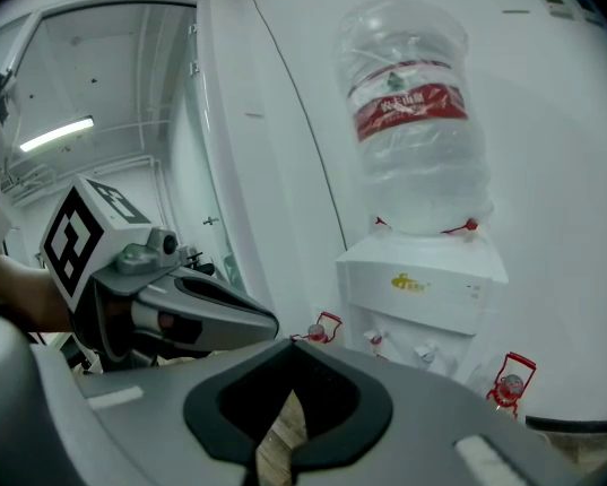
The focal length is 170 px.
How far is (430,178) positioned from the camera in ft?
0.75

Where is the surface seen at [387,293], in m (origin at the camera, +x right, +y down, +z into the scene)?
(0.150, 0.087, 0.281)

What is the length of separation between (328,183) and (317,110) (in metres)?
0.28

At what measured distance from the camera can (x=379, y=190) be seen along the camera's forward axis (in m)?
0.31

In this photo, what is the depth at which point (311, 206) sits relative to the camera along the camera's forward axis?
0.72 metres

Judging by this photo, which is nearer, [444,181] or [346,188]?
[444,181]

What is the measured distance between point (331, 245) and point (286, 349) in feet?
2.05

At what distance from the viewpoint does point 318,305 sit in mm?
885

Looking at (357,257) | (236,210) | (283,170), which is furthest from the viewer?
(283,170)

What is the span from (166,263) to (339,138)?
0.61m

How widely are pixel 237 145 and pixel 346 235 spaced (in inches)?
22.98

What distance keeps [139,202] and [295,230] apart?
4309mm

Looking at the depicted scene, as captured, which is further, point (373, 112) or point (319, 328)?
point (319, 328)

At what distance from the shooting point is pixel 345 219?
622mm

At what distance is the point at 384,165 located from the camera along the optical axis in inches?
10.50

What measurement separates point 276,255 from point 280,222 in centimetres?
16.2

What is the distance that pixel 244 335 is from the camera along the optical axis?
104mm

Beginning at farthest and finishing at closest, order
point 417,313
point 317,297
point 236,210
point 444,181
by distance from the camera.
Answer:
point 317,297 > point 236,210 > point 417,313 > point 444,181

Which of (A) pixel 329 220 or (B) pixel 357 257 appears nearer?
(B) pixel 357 257

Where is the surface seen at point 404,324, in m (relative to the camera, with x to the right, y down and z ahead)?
(0.212, 0.166, 0.305)

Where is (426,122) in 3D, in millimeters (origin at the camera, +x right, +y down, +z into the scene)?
(176, -175, 191)

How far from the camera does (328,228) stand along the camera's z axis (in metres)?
0.69

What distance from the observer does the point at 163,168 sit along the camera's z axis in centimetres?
314.1
